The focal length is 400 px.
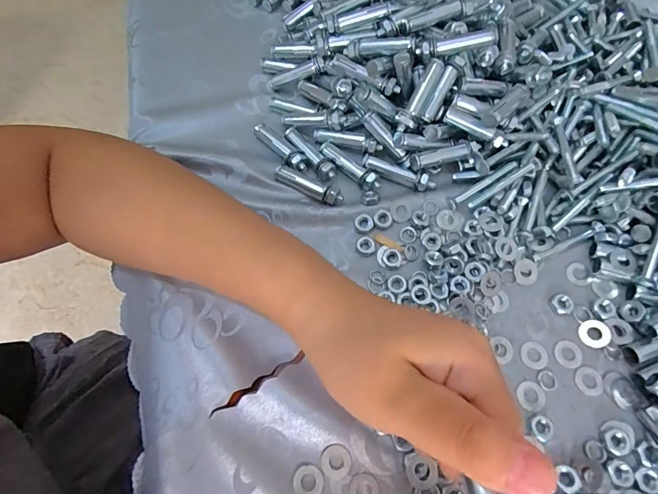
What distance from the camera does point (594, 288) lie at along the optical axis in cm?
27.2

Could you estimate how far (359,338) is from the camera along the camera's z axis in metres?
0.169

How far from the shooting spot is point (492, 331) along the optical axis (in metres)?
0.258

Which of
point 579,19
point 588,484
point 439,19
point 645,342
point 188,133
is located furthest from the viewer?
point 579,19

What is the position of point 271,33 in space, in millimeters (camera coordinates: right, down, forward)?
(-55, -203, 363)

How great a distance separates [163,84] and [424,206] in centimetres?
24.8

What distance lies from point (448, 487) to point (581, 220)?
19.5 cm

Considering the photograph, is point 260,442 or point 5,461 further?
point 5,461

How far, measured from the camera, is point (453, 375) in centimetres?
15.5

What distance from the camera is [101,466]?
1.155 feet

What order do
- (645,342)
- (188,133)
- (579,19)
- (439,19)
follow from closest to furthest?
(645,342) < (439,19) < (188,133) < (579,19)

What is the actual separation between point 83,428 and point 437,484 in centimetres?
31.8

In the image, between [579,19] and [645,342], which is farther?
[579,19]

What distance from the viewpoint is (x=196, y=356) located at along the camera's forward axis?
0.250 meters

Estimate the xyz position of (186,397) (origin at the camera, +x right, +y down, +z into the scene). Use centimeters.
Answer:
(-8.6, 8.9, 24.5)

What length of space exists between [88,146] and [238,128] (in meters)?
0.112

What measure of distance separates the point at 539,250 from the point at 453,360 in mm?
159

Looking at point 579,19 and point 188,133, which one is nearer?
point 188,133

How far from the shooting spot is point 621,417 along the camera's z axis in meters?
0.240

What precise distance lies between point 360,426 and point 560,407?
119 mm

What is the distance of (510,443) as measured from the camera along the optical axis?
0.135 meters

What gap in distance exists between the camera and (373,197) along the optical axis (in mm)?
287

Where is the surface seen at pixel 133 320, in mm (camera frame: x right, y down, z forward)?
(-136, 50, 277)
